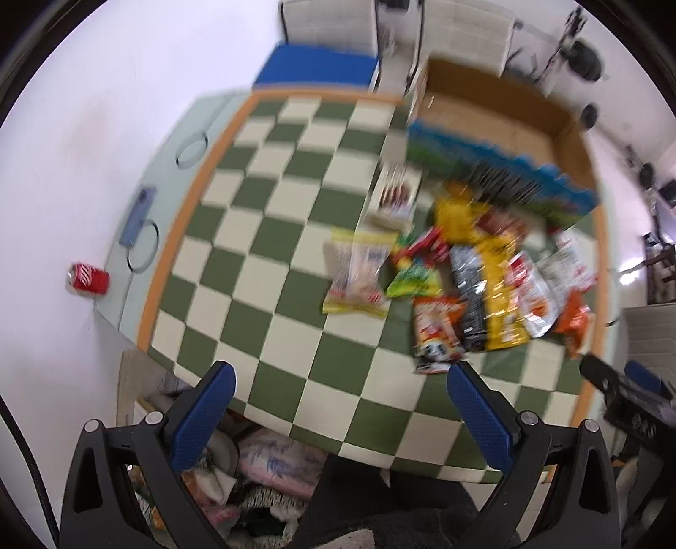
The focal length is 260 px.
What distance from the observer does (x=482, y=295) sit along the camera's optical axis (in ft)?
0.977

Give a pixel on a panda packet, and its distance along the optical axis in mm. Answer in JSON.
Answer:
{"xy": [435, 338], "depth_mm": 302}

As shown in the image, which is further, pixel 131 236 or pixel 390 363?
pixel 131 236

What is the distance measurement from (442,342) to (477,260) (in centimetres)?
11.7

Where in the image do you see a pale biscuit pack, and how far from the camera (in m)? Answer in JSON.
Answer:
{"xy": [359, 274], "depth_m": 0.301}

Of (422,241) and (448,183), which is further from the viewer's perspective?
(448,183)

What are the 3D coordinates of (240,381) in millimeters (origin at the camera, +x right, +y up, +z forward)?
(-143, -136, 337)

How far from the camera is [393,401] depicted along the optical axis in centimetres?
30.5

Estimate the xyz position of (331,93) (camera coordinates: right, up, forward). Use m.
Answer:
(-0.017, 0.414, 0.441)

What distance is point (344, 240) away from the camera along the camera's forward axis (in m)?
0.361

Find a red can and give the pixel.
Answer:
(89, 276)

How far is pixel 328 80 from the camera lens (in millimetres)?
713

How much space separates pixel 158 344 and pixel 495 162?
0.604m

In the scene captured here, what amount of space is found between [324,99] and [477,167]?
346 mm

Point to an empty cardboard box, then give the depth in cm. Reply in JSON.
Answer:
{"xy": [499, 122], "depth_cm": 36.8}

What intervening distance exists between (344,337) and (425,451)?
19.4 centimetres

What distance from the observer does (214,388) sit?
9.3 centimetres

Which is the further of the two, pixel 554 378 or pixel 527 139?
pixel 527 139

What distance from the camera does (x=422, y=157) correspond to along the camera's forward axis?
331 millimetres

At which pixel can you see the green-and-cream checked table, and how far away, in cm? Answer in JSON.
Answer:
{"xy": [271, 304], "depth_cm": 35.6}

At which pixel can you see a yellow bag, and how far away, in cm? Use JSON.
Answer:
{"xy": [499, 291], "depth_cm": 29.7}

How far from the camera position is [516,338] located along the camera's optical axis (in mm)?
290

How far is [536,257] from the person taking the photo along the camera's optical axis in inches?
12.32
